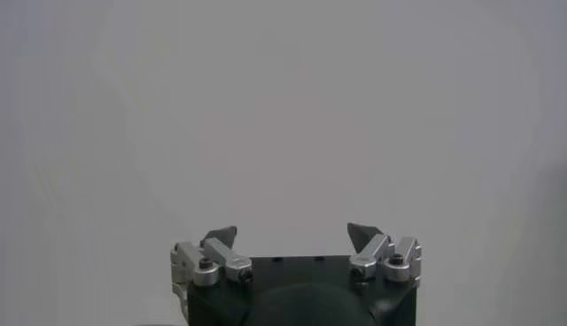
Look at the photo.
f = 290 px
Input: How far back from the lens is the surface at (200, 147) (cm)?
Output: roughly 65.7 centimetres
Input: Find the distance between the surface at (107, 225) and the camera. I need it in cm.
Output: roughly 67.5 centimetres
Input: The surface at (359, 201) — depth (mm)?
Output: roughly 593 millimetres
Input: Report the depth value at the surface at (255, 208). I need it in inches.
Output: roughly 24.6 inches
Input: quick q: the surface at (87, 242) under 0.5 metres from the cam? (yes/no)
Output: no
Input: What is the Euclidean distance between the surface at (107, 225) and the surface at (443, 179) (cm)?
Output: roughly 74.2 centimetres
